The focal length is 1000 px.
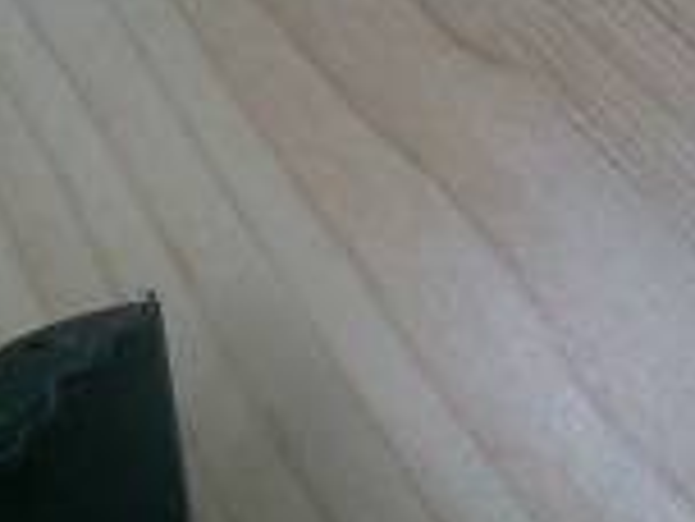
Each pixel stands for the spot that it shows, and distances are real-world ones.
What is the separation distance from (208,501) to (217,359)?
15 millimetres

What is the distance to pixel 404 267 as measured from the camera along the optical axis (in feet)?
0.355

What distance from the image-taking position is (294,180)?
0.381 ft

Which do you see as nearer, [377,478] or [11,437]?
[11,437]

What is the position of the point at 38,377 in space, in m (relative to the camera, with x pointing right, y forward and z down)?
(-0.020, 0.073, 0.008)

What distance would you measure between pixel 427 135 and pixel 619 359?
0.035m

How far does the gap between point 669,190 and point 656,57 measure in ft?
0.061

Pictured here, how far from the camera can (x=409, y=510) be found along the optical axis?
96 millimetres

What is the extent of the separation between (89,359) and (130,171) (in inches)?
1.95

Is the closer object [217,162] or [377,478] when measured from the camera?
[377,478]

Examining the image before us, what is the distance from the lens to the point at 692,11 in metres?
0.116

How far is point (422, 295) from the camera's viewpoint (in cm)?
10.6

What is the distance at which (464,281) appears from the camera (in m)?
0.106

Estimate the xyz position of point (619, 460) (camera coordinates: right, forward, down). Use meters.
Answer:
(0.026, 0.093, 0.019)

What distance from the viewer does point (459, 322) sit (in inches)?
4.08

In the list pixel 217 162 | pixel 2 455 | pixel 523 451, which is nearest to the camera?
pixel 2 455

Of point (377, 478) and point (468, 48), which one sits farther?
point (468, 48)

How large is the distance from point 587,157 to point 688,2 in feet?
0.086

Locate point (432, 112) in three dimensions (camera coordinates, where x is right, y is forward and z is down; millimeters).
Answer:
(10, 117, -17)

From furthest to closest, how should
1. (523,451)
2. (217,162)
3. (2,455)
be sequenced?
(217,162), (523,451), (2,455)

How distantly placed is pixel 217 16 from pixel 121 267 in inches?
1.38

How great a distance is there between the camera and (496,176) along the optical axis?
0.111 metres

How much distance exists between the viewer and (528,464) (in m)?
0.095
